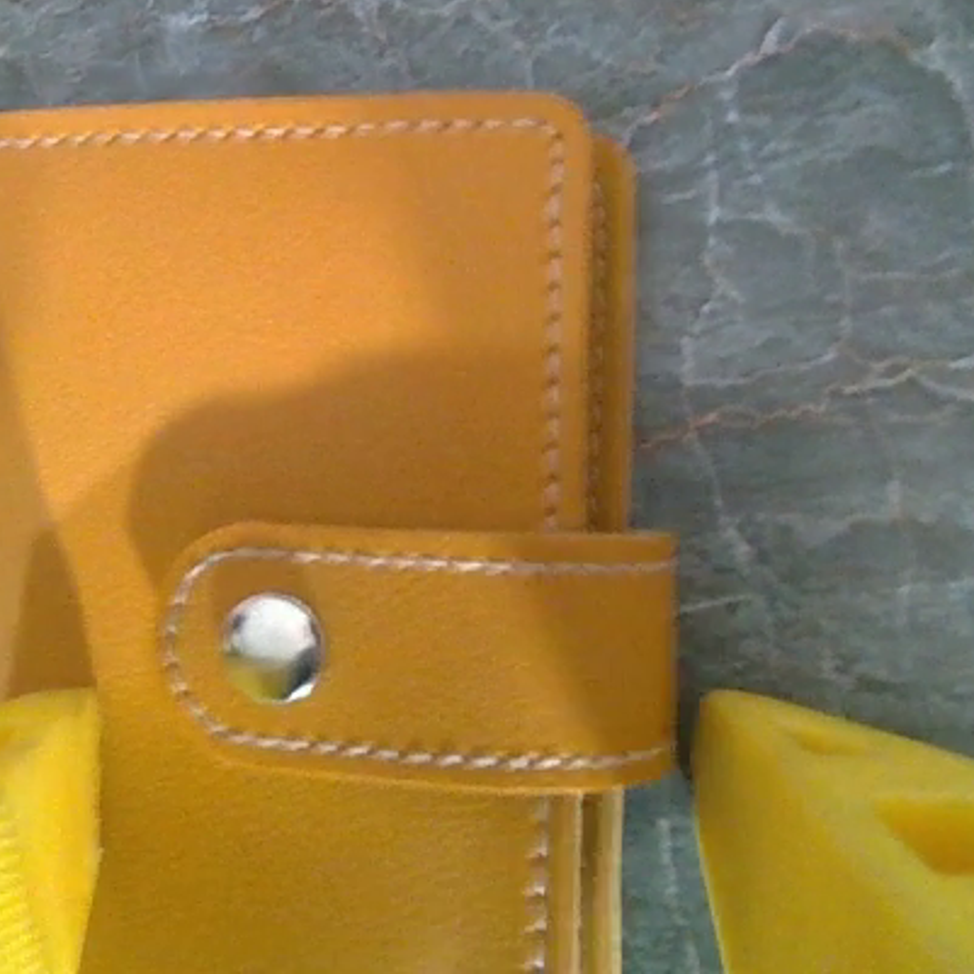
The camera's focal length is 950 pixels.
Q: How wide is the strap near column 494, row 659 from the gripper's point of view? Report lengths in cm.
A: ~2.0 centimeters
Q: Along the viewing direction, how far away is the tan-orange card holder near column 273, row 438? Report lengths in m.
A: ~0.090 meters
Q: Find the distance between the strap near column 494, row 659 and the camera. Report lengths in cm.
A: ~7.8 centimeters
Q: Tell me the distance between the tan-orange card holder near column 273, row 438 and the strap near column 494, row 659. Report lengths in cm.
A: ~2.9 centimeters
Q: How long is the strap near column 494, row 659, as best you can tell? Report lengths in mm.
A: ~45 millimeters
